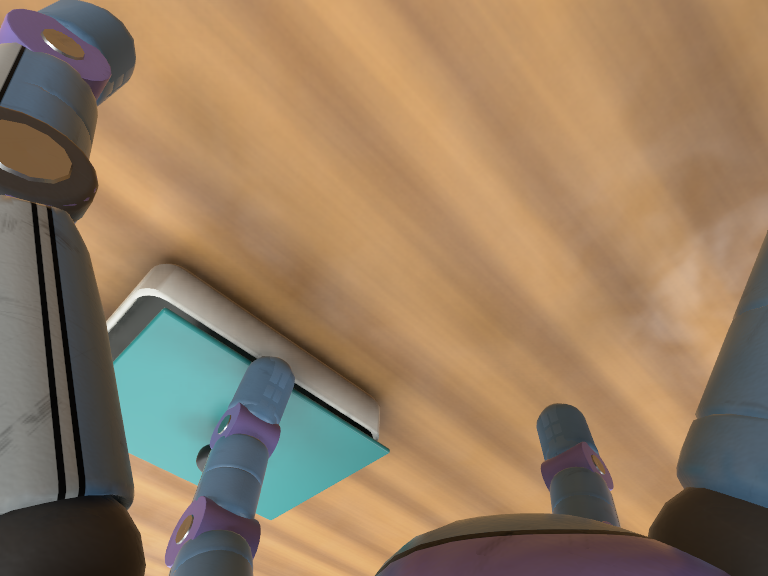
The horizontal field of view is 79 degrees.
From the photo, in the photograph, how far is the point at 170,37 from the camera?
0.525ft

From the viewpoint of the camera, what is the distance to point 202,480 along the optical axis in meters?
0.16

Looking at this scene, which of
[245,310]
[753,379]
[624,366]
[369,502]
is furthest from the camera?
[369,502]

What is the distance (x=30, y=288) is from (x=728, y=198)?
0.23 metres

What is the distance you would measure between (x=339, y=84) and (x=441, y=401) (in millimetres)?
175

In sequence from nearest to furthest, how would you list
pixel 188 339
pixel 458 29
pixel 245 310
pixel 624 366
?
pixel 458 29 < pixel 188 339 < pixel 245 310 < pixel 624 366

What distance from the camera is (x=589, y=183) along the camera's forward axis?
18.7 cm

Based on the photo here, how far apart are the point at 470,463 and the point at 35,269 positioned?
0.928 ft

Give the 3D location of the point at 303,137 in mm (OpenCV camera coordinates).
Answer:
(-31, -57, 179)

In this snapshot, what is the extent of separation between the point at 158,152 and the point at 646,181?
0.631ft

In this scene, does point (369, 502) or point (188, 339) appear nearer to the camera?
point (188, 339)

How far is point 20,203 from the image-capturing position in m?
0.07

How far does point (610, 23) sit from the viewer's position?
15.4cm

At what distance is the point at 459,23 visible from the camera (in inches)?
6.12

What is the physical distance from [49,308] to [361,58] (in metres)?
0.14

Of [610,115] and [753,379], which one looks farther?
[610,115]

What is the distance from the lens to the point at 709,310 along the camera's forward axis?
8.79 inches

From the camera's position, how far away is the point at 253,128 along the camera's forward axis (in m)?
0.18

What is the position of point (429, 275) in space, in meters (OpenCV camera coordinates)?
(0.021, -0.006, 0.215)

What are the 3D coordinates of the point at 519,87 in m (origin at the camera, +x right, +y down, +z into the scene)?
(0.048, -0.071, 0.167)

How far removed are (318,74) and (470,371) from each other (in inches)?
6.41

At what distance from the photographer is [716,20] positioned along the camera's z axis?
153 millimetres

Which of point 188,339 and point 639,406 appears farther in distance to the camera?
point 639,406
